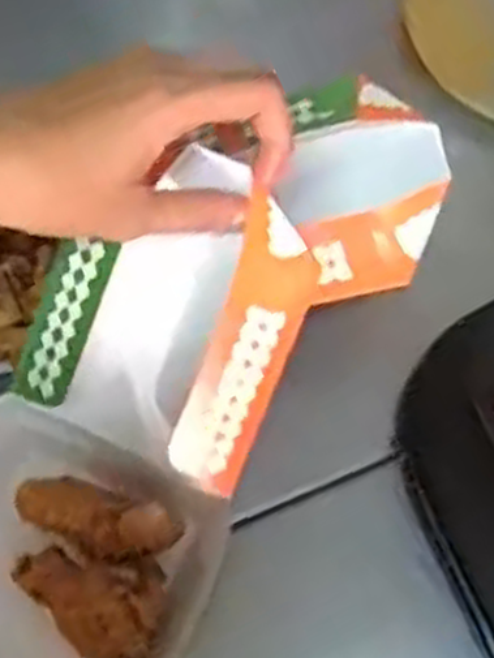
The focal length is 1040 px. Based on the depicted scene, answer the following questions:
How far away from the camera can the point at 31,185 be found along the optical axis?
0.370m

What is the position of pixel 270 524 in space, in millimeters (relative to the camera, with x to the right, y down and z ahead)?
(10, 91, 510)

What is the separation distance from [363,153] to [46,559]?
231 millimetres

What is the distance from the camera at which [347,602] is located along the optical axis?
0.502m

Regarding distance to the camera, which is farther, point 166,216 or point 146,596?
point 146,596

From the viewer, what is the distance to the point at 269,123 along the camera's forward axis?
1.290 ft

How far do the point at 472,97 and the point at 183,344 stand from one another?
247 millimetres

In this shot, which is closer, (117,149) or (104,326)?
(117,149)

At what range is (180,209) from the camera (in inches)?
15.82

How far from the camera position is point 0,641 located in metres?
0.464

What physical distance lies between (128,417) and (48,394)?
0.037 metres

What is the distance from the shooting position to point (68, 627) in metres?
0.471

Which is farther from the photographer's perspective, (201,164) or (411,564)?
(411,564)

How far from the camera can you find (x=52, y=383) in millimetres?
451

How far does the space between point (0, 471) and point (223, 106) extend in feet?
0.644

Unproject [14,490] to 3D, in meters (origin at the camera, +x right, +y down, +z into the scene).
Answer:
(-0.103, 0.071, 0.471)

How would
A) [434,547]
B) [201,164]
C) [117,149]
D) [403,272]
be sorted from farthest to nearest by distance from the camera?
1. [434,547]
2. [403,272]
3. [201,164]
4. [117,149]

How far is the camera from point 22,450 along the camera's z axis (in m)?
0.468

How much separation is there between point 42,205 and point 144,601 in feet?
0.614

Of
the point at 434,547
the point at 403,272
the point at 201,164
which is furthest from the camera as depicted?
the point at 434,547

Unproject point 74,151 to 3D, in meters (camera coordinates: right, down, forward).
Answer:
(-0.062, -0.064, 0.368)

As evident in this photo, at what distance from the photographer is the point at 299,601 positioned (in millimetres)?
504

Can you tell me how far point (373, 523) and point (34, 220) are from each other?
229 mm
